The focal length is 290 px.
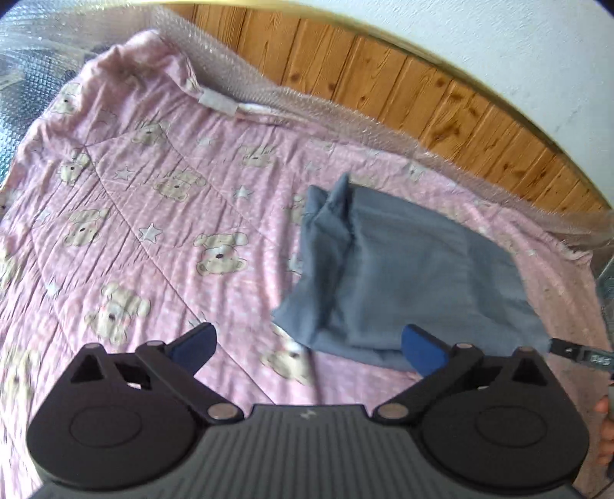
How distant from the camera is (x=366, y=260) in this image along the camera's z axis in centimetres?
29.0

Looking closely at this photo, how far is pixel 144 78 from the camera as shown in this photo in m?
0.307

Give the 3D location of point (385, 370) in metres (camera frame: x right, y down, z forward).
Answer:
(0.075, 0.105, 0.264)

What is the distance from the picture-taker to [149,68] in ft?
0.989

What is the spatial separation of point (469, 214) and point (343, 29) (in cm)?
40.9

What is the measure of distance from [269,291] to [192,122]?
0.291 meters

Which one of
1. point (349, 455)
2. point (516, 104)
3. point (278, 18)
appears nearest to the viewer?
point (349, 455)

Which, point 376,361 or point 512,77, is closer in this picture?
point 376,361

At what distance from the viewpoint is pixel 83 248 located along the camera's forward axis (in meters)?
0.240

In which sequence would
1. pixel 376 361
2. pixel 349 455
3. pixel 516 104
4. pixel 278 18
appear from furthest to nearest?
1. pixel 516 104
2. pixel 278 18
3. pixel 376 361
4. pixel 349 455

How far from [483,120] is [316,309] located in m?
0.489

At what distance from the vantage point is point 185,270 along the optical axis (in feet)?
0.872

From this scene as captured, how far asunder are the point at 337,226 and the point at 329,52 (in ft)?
0.972

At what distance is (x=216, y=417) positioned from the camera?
0.057m

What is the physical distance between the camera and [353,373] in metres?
0.255

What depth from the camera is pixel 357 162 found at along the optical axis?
1.508 feet

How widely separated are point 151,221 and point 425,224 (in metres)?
0.324

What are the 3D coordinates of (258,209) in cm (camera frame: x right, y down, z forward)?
(-6.1, -6.6, 34.0)

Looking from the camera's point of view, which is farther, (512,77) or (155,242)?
(512,77)

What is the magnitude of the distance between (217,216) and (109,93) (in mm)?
254

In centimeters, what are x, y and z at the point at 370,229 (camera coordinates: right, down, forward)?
(6.7, -3.8, 31.1)

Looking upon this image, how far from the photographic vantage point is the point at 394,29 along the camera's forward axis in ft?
1.061

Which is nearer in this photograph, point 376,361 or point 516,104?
point 376,361
